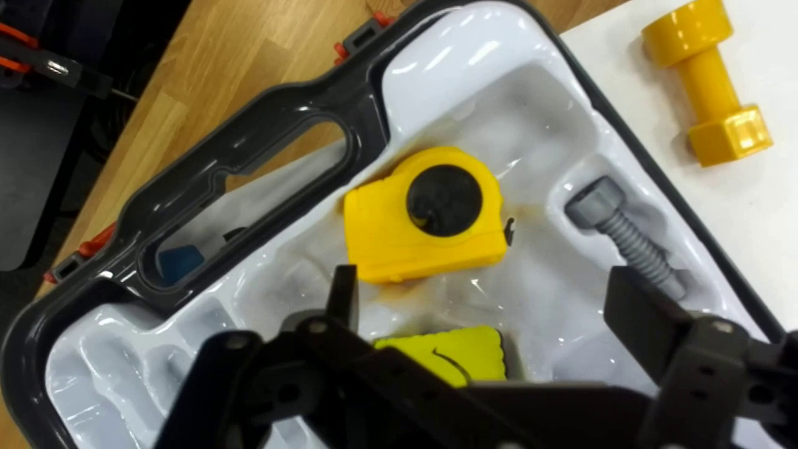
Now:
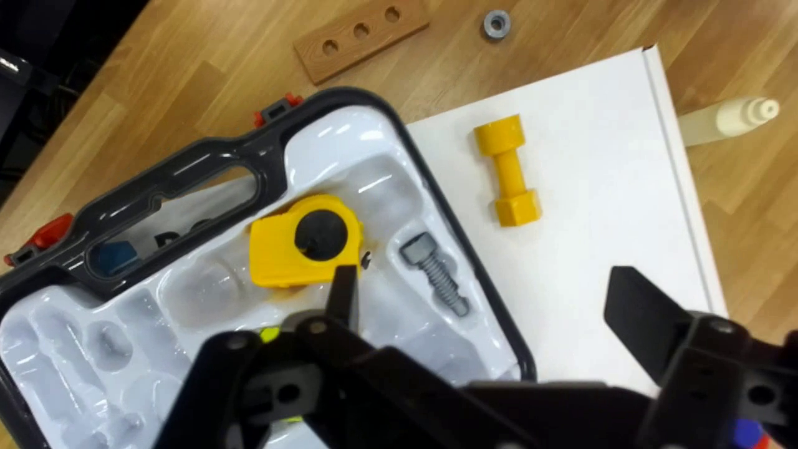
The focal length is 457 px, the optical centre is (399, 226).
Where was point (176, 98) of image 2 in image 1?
[239, 86]
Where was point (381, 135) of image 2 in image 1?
[521, 36]
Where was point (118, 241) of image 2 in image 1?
[181, 245]
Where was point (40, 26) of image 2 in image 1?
[91, 29]
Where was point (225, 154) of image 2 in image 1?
[301, 108]
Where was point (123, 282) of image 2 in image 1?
[188, 293]
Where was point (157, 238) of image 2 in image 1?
[226, 236]
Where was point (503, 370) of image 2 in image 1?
hidden
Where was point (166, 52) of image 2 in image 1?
[223, 36]
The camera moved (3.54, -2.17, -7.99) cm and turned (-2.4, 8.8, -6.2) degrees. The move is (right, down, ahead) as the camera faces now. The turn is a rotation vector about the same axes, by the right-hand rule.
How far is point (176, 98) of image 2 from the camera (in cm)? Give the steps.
Match in image 1: (239, 86)
Lens distortion: small
With the camera's turn undone = (239, 86) rotated by (2.4, -8.8, 6.2) degrees = (171, 33)
Disparity in y = 33 - 98 = -65 px
Pixels from centre = 33 - 226 = -193 px
Depth = (focal length * move down - pixels from centre * move ahead) / disparity = (457 * (-2.17) - (-193) * (-7.99)) / (-65) = (-991.69 - 1542.07) / (-65) = -2533.76 / (-65) = 39.0 cm
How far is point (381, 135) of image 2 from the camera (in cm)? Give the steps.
Match in image 1: (521, 36)
Lens distortion: small
With the camera's turn undone = (521, 36) rotated by (2.4, -8.8, 6.2) degrees = (470, 30)
Disparity in y = 30 - 135 = -105 px
Pixels from centre = 30 - 226 = -196 px
Depth = (focal length * move down - pixels from centre * move ahead) / disparity = (457 * (-2.17) - (-196) * (-7.99)) / (-105) = (-991.69 - 1566.04) / (-105) = -2557.73 / (-105) = 24.4 cm
